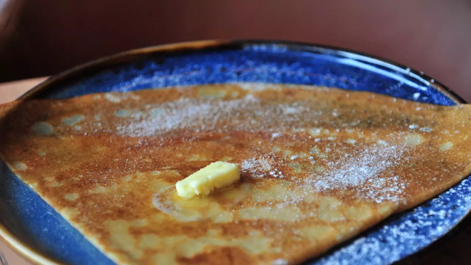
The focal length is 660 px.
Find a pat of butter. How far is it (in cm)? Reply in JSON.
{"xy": [208, 179], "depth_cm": 30.7}
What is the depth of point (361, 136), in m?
0.358
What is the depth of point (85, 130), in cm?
36.7
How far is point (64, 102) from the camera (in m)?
0.388
